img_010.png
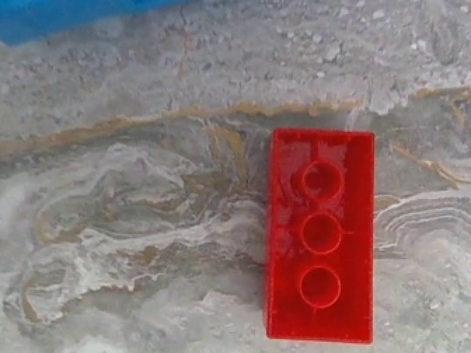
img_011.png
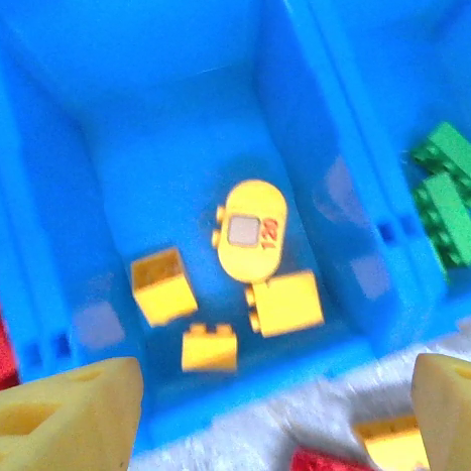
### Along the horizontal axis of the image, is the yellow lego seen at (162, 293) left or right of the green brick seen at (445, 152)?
left

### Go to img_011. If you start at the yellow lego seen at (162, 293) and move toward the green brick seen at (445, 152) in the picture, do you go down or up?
up

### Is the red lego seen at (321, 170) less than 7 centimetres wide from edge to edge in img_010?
Yes.

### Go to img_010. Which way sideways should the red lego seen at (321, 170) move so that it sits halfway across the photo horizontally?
left

